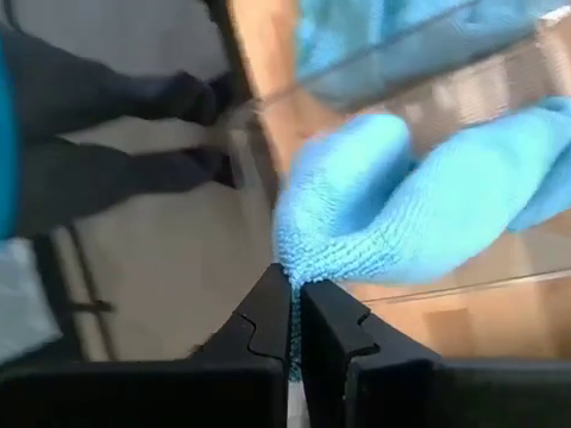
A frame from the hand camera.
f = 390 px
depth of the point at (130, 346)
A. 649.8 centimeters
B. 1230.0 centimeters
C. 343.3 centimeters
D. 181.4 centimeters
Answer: D.
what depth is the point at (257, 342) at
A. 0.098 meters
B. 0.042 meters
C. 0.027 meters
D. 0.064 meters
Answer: D.
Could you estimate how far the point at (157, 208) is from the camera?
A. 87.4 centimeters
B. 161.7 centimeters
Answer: B.
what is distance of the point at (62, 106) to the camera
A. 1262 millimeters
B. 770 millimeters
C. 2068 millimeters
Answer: B.
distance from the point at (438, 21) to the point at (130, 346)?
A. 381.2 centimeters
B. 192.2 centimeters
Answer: B.
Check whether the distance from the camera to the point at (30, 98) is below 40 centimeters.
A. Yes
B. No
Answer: B.
